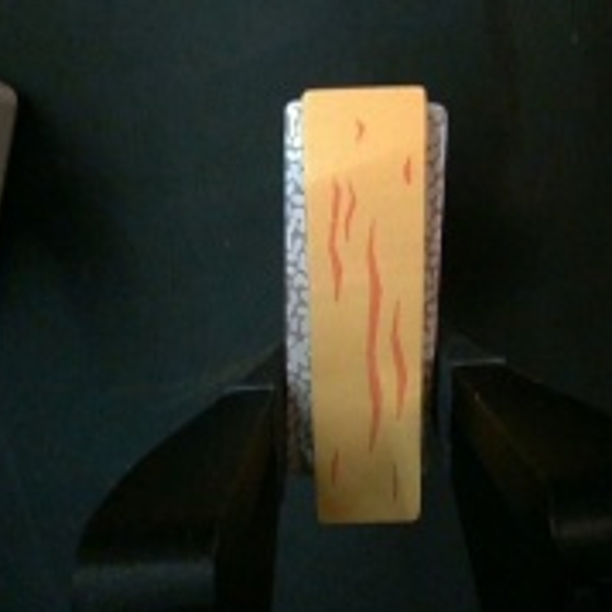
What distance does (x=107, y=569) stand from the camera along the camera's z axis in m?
0.073

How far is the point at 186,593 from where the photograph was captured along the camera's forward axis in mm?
72

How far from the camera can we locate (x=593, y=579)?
0.230 ft

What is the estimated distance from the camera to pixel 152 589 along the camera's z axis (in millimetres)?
72
